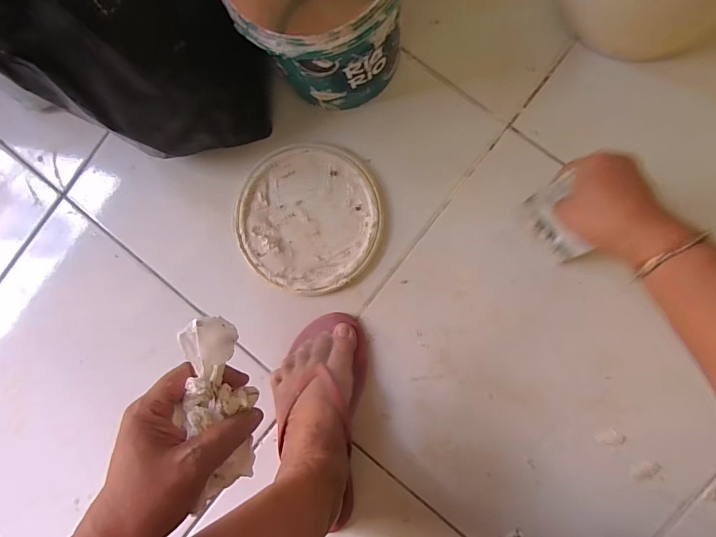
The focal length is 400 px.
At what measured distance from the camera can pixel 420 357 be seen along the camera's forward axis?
46.1 cm

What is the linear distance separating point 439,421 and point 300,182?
325 mm

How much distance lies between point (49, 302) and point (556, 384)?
0.619 metres

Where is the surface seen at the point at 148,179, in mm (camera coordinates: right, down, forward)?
(-267, -114, 511)

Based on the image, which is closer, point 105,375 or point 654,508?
point 654,508

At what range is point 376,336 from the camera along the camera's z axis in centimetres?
46.6

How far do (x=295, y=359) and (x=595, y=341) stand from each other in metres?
0.334

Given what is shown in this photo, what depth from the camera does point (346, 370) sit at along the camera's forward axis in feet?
1.476

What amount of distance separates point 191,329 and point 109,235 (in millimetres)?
320

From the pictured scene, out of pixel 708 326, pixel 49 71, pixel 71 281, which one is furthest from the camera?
pixel 71 281

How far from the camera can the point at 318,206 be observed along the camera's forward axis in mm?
474

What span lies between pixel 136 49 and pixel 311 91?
6.50 inches

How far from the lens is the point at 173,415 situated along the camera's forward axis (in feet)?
0.896

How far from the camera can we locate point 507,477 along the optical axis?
0.454m

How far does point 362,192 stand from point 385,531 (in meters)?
0.394

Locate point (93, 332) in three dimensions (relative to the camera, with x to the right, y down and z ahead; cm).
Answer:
(-34.1, 8.3, 51.6)

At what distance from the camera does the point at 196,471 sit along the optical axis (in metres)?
0.251

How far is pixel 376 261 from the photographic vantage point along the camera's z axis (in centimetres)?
46.6

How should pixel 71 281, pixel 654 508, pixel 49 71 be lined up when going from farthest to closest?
pixel 71 281 > pixel 654 508 > pixel 49 71

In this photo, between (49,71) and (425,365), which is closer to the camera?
(49,71)

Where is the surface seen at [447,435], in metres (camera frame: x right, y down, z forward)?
(0.104, 0.194, 0.465)

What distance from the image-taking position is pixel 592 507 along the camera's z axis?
0.436 meters

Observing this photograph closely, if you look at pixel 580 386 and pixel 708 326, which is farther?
pixel 580 386
